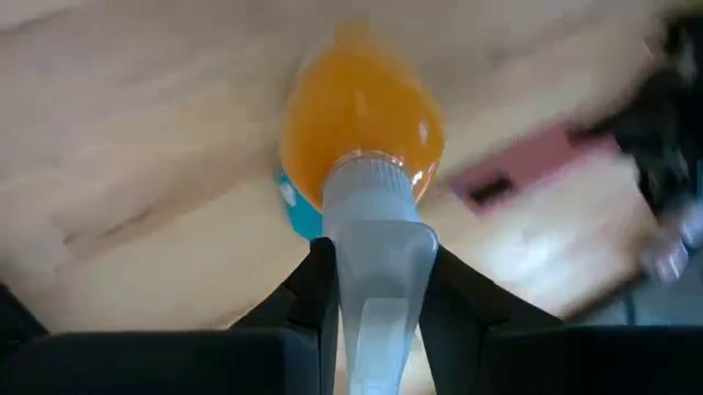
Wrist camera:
Input: Length of the straight line joining the spot at pixel <299, 312> and the spot at pixel <581, 146>? In m, please. Just the number.
Output: 0.378
Input: How far into the scene is the spot at pixel <310, 270>, counting from the camera? In m, please. Just the number.
Output: 0.081
Input: Find the depth of the spot at pixel <299, 312>. In m, please. Just the number.
Output: 0.063
